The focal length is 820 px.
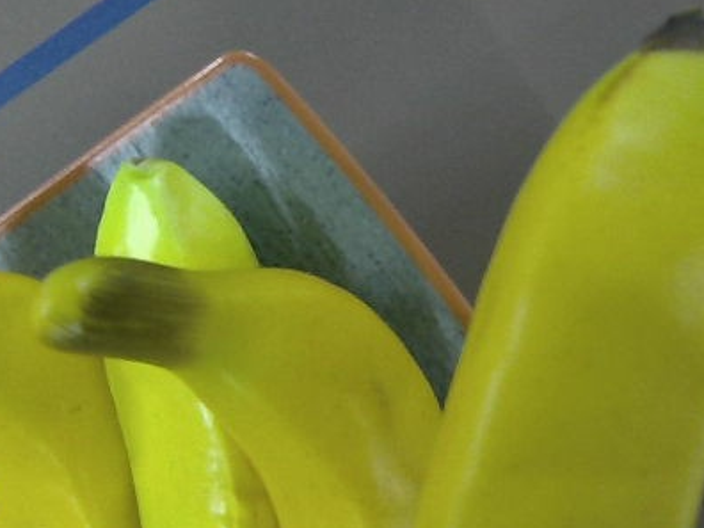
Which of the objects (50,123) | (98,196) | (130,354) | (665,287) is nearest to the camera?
(665,287)

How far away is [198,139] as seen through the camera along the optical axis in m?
0.201

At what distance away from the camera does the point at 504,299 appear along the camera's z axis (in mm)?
120

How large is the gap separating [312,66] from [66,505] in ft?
0.464

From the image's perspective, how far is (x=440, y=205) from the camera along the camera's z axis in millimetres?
249

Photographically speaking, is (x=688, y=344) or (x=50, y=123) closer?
(x=688, y=344)

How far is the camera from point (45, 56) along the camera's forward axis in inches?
10.91

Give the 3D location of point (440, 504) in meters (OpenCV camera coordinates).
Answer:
(0.013, 0.034, 0.118)

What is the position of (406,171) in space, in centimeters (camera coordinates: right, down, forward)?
(1.7, -2.8, 25.1)

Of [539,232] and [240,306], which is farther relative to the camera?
[240,306]

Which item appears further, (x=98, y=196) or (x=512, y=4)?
(x=512, y=4)

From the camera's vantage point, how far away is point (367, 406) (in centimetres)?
16.6

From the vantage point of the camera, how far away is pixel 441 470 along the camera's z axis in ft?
0.398

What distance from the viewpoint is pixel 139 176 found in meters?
0.188

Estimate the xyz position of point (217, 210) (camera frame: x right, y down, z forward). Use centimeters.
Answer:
(-3.0, -1.2, 19.2)

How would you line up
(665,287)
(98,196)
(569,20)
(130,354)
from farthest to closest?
(569,20)
(98,196)
(130,354)
(665,287)

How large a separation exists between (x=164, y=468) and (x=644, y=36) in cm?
17.6

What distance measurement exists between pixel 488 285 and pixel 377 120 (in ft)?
0.443

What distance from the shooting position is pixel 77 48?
0.901 feet

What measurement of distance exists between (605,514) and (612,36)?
0.167m

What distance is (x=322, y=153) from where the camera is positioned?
192 millimetres

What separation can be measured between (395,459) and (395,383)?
0.015m

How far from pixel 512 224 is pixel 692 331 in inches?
1.24
